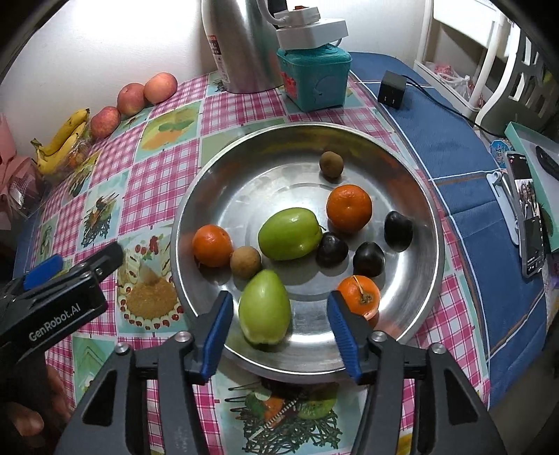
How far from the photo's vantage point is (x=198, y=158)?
0.803 feet

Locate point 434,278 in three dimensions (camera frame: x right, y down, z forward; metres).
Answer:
(0.120, 0.028, 0.131)

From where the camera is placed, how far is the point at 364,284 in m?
0.142

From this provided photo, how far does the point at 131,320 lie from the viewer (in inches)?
7.12

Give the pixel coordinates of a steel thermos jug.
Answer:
(241, 46)

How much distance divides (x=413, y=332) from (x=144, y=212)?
30.2 cm

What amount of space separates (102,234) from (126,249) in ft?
0.230

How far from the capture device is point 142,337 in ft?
0.568

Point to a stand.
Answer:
(510, 217)

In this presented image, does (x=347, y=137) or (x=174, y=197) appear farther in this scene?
(x=174, y=197)

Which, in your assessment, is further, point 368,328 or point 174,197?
point 174,197

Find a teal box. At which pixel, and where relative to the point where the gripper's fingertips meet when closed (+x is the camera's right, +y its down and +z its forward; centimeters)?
[314,77], offset (4.2, -23.1, 7.0)

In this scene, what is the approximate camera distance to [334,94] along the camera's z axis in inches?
9.10

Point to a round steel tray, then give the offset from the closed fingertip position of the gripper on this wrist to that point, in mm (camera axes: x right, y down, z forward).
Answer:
(424, 195), offset (129, -77, 28)

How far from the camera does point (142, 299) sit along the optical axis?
188mm

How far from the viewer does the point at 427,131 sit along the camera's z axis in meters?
0.225

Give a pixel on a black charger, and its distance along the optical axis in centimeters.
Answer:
(392,93), 22.5 centimeters

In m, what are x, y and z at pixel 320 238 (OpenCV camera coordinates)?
(0.033, -0.002, 0.164)

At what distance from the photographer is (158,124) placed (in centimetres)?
29.3

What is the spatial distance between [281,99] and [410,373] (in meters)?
0.341

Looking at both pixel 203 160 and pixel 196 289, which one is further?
pixel 203 160

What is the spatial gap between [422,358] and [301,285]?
122 millimetres
